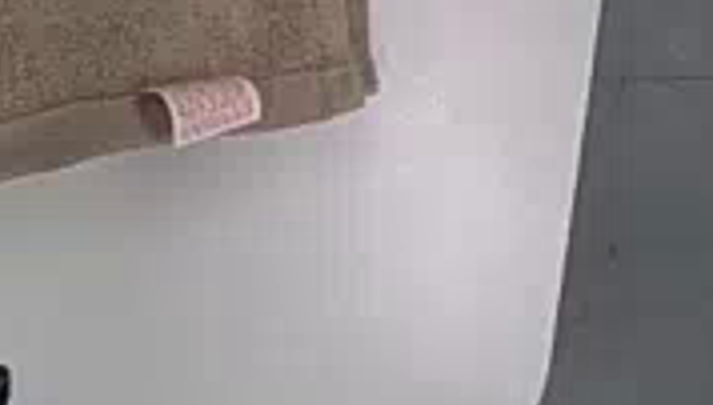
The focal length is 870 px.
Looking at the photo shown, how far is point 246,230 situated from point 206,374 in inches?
2.14

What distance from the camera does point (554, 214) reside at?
0.353 metres

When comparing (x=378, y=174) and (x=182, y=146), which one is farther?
(x=378, y=174)

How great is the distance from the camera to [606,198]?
1.498m

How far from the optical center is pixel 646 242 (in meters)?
1.573

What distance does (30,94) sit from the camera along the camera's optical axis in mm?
249

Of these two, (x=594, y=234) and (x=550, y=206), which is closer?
(x=550, y=206)

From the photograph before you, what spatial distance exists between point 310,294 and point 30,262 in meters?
0.098

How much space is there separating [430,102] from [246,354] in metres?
0.112

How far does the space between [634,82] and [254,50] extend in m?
1.274

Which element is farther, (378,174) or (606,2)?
(606,2)

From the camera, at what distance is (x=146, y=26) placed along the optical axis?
0.259m

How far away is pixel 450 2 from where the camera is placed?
30.2 cm

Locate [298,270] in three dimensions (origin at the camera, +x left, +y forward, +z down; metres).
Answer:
(0.021, 0.312, 0.024)

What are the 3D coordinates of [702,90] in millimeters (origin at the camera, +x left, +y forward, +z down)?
(-602, 1509, -196)

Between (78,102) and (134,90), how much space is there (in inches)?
0.67

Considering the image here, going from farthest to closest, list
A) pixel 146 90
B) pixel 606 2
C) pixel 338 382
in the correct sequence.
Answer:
1. pixel 606 2
2. pixel 338 382
3. pixel 146 90

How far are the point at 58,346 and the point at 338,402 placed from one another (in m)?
0.109

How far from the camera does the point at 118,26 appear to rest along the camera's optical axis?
256 mm

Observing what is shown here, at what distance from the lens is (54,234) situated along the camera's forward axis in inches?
10.66

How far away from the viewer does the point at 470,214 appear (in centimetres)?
33.6

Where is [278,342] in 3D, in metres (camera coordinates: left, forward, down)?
(0.028, 0.318, 0.050)

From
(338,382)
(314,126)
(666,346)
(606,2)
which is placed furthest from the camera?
(666,346)
